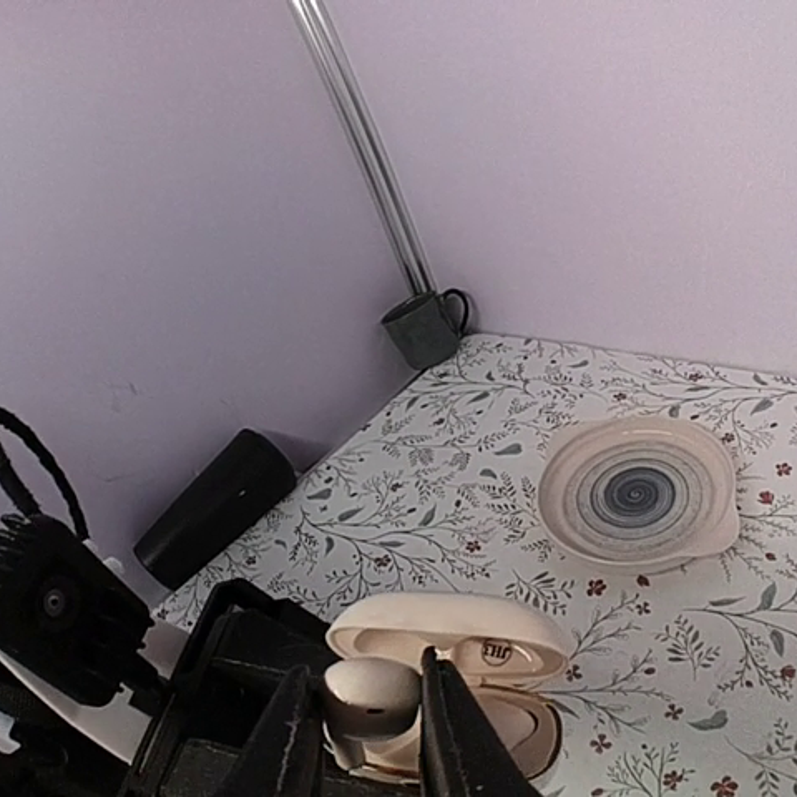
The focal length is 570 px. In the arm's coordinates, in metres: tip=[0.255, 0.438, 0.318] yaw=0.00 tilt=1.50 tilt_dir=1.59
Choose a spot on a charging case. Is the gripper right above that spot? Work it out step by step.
Charging case: pixel (498, 640)
Where the gripper would land: (369, 685)
Offset right in the picture: about 0.023 m
Offset up in the picture: about 0.012 m
Picture right, in the arm's axes = (cos(yaw), sin(yaw)) = (cos(0.00), sin(0.00)) = (1.000, 0.000)
Picture up, in the arm's axes = (-sin(yaw), cos(yaw)) = (0.000, 1.000)
Move = offset right * picture right + offset up * picture up = 0.023 * (1.000, 0.000) + 0.012 * (0.000, 1.000) = (0.023, 0.012) m
Goal = tip + move = (0.255, 0.438) + (0.023, 0.012) = (0.278, 0.450) m
Distance to move = sqrt(0.023^2 + 0.012^2) = 0.026 m
Lined up (within 0.02 m)? 0.026 >= 0.02, so no
